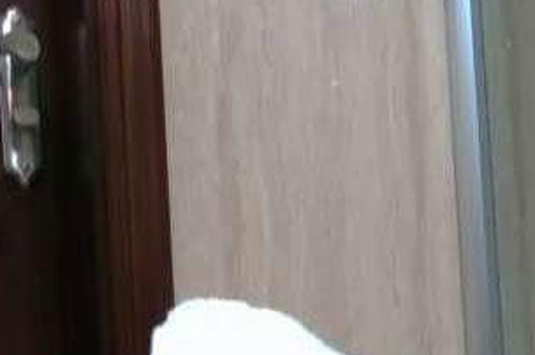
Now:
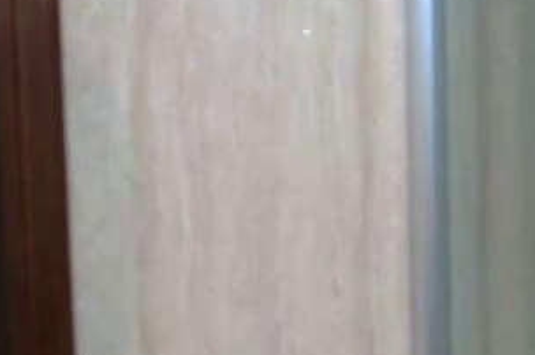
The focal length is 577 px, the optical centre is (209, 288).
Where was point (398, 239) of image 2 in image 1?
[450, 252]
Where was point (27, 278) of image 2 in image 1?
[132, 276]
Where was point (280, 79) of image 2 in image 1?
[343, 102]
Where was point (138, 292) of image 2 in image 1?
[226, 294]
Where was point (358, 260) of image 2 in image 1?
[415, 271]
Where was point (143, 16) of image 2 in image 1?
[226, 42]
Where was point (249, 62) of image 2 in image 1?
[316, 85]
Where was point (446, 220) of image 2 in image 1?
[493, 232]
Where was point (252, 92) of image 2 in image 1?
[320, 112]
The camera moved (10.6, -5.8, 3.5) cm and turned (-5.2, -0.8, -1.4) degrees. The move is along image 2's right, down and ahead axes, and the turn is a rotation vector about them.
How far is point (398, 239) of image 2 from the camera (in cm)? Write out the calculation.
Same point in image 1: (450, 252)
Lens distortion: small, but non-square pixels can throw off triangulation
Depth by eye: about 81.0 cm
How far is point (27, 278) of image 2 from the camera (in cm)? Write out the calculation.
Same point in image 1: (132, 276)
Lens distortion: small
Without the rotation = (132, 276) rotated by (5.2, 0.8, 1.4) degrees = (141, 222)
Parallax in x = 141 - 27 = 114 px
Pixels from centre = 141 - 209 = -68 px
Depth = (focal length * move right - pixels from centre * move ahead) / parallax = (577 * 10.6 - (-68) * 3.5) / 114 = (6116.2 - (-238)) / 114 = 6354.2 / 114 = 55.7 cm
